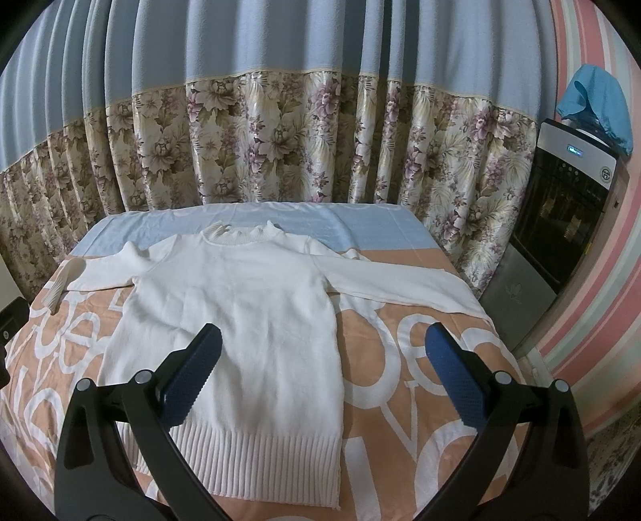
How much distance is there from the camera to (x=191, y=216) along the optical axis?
0.606 m

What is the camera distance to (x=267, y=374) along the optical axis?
279mm

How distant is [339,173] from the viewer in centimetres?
82.2

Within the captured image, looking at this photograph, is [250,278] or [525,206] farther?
[525,206]

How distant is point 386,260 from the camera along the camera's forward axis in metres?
0.488

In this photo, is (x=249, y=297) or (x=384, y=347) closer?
(x=384, y=347)

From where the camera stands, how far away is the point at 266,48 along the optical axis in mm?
516

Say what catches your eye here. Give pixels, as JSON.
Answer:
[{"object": "water dispenser", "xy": [561, 216]}, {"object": "pale blue band", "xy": [360, 228]}]

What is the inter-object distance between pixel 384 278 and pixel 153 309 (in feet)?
1.333

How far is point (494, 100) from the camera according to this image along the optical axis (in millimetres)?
523

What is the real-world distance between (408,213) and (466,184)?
25.1 centimetres

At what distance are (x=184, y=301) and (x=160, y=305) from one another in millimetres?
48

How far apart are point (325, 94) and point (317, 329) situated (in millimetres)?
643

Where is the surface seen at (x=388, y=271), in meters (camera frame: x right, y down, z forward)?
(0.121, 0.028, 0.436)

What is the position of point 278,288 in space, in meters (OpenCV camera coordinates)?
(-0.071, 0.053, 0.403)

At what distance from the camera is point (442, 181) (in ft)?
2.598

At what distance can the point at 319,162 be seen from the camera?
75.5 centimetres

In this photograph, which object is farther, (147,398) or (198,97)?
(198,97)
